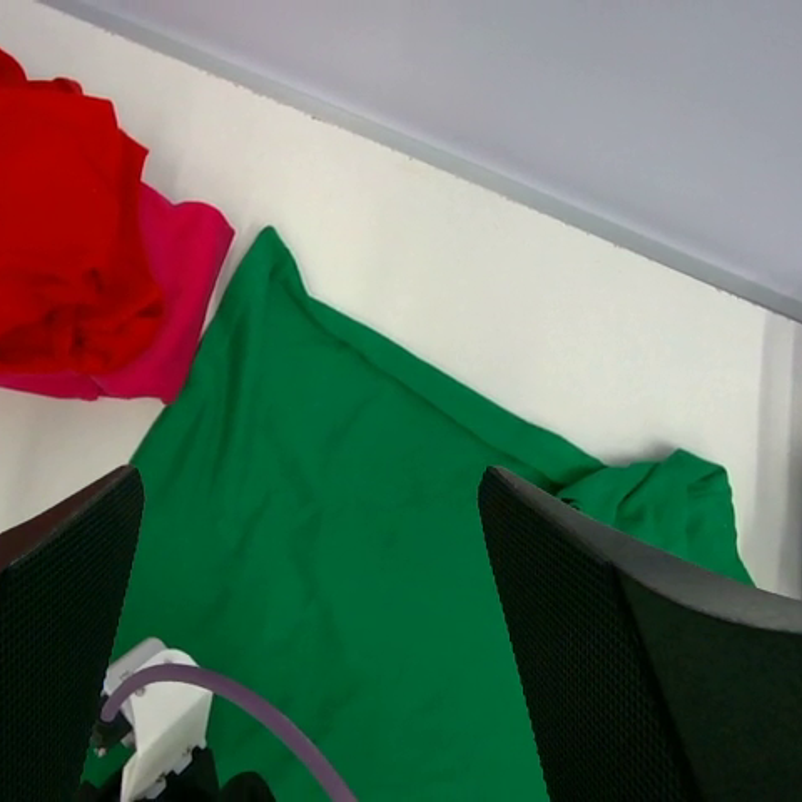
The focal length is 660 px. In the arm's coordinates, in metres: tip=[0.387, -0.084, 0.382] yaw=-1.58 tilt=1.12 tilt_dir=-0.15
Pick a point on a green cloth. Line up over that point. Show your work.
Green cloth: pixel (313, 560)
Spot straight below the gripper: (181, 530)
Gap right in the picture ≈ 0.101 m
Gap up in the picture ≈ -0.022 m
Picture right, in the arm's axes = (cos(yaw), sin(yaw)) = (cos(-1.58), sin(-1.58)) = (-0.009, -1.000)
Picture up, in the arm's axes = (-sin(yaw), cos(yaw)) = (1.000, -0.009)
Move = gap right · picture right + gap up · picture up = 0.101 · (-0.009, -1.000) + (-0.022) · (1.000, -0.009) = (-0.023, -0.101) m
Target = tip + move = (0.387, -0.084) + (-0.023, -0.101) = (0.364, -0.185) m
Length of the move = √((-0.023)² + (-0.101)²) = 0.104 m
Lined up before the move (within 0.02 m)? 0.104 ≥ 0.02, so no
